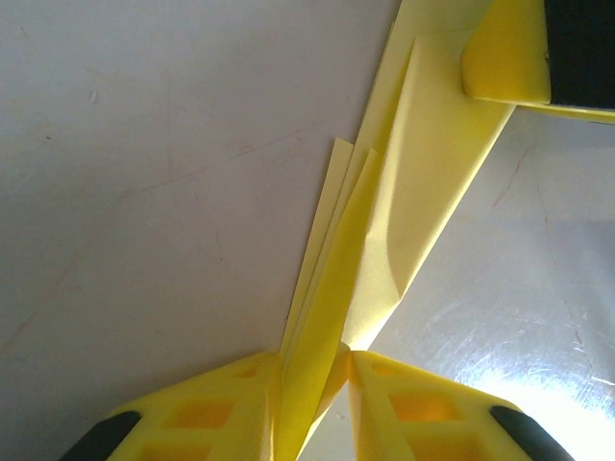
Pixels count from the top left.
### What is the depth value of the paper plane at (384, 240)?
about 0.113m

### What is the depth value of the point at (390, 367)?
about 0.080m

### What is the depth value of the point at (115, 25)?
about 0.072m

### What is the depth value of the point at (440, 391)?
about 0.069m

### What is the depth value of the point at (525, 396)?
about 0.170m

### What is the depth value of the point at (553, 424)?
about 0.187m

